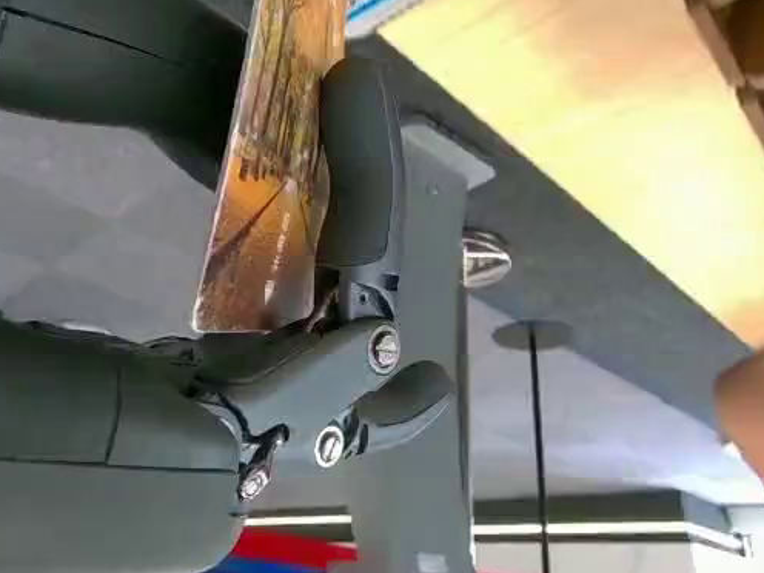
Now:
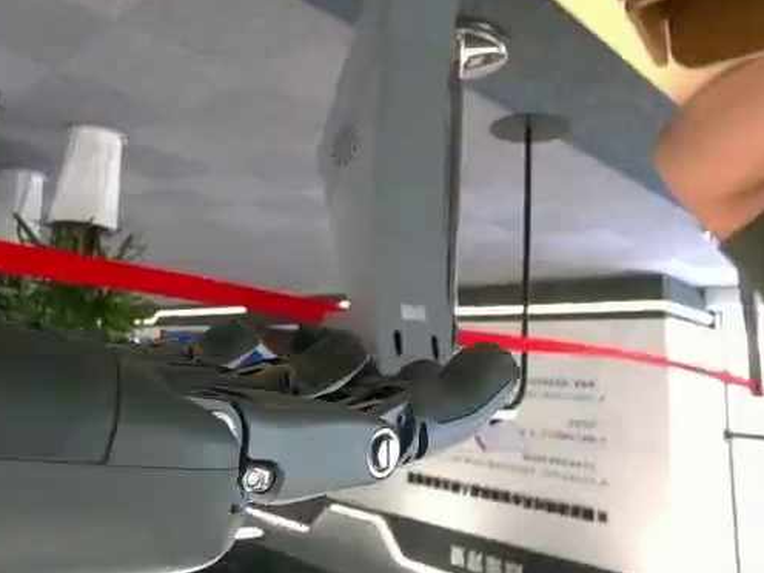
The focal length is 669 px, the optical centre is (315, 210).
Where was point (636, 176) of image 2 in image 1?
[648, 387]
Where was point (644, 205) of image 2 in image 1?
[656, 416]
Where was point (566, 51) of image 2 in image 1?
[569, 261]
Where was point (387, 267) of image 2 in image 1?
[402, 506]
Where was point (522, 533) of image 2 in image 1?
out of view
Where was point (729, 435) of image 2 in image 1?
out of view
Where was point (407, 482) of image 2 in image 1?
out of view
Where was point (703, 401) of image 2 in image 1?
out of view
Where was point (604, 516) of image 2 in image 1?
out of view
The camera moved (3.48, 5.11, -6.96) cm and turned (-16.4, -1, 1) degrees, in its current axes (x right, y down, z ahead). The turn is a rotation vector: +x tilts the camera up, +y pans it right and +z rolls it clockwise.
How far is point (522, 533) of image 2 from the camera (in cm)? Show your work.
Match in image 1: out of view, so can't triangulate
Depth by eye ≈ 497.4 cm
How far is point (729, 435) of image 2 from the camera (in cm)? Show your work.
Match in image 1: out of view, so can't triangulate
Depth by eye ≈ 487.4 cm
